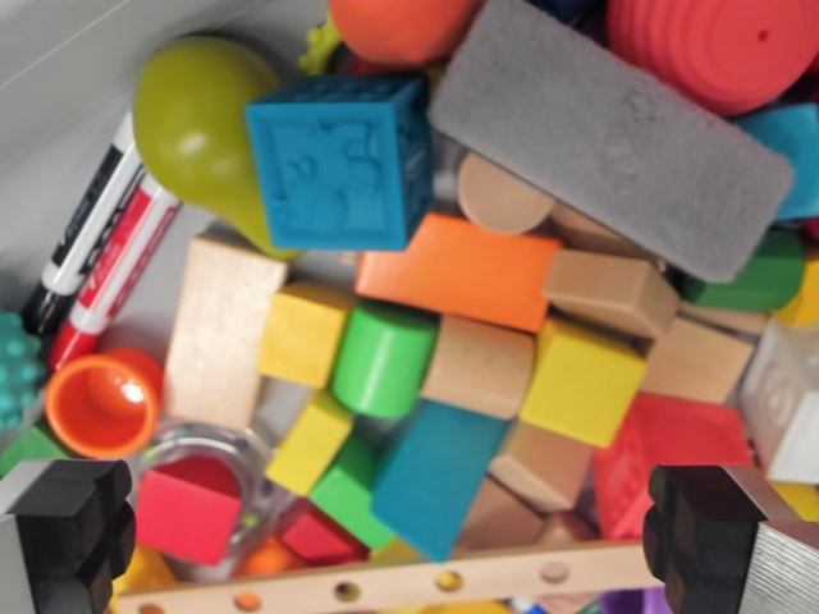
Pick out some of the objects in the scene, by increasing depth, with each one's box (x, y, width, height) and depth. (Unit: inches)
1. gray felt eraser: [431, 0, 362, 281]; 9.0 in
2. blue square toy block: [246, 75, 188, 176]; 9.0 in
3. green pear toy: [133, 36, 168, 224]; 9.3 in
4. yellow wooden block: [520, 317, 126, 129]; 11.5 in
5. red marker: [50, 173, 130, 197]; 11.6 in
6. green cylinder block: [333, 302, 105, 116]; 11.6 in
7. yellow wooden block: [257, 283, 97, 105]; 11.7 in
8. yellow wooden block: [266, 390, 87, 106]; 11.7 in
9. orange rectangular block: [357, 214, 205, 119]; 11.7 in
10. wooden strip with holes: [116, 541, 543, 73]; 11.9 in
11. orange rectangular block: [640, 317, 114, 87]; 12.0 in
12. blue square toy block: [371, 403, 137, 159]; 12.2 in
13. orange rectangular block: [490, 421, 104, 92]; 12.8 in
14. orange plastic cup: [46, 348, 117, 110]; 13.1 in
15. orange rectangular block: [456, 478, 88, 75]; 13.2 in
16. yellow wooden block: [109, 546, 68, 68]; 13.3 in

